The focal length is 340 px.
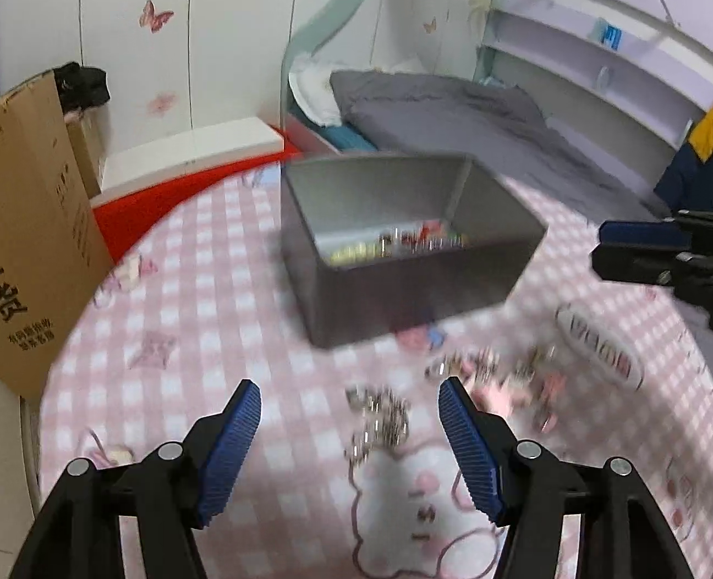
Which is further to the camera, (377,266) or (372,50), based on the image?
(372,50)

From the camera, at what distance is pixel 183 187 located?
0.92 m

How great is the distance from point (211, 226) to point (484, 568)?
0.923 feet

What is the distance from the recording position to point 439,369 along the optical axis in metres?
0.19

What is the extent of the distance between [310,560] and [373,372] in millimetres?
103

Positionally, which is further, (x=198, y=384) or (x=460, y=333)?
(x=460, y=333)

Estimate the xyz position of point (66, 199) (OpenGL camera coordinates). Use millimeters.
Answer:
(-628, 202, -520)

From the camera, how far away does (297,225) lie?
16.5cm

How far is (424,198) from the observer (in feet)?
0.83

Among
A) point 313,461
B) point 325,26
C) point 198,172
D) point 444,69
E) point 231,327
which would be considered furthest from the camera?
point 444,69

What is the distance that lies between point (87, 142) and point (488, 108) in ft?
4.76

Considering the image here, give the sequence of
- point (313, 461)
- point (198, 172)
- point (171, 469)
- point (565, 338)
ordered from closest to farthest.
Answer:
point (171, 469) < point (313, 461) < point (565, 338) < point (198, 172)

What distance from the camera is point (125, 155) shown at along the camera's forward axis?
0.95 metres

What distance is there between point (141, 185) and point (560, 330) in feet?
3.60

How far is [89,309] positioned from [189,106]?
1.21 metres

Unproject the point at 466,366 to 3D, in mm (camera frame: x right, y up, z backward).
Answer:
(62, -43, -181)

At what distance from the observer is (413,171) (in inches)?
8.97

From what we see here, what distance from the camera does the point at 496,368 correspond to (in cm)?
19.0

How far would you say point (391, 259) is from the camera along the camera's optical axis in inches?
5.74

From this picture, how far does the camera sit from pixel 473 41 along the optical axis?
4.651ft

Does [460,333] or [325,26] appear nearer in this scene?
[460,333]

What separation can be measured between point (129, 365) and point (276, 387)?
3.43 inches

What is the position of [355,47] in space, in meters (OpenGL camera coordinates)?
(0.002, 1.047, -1.198)
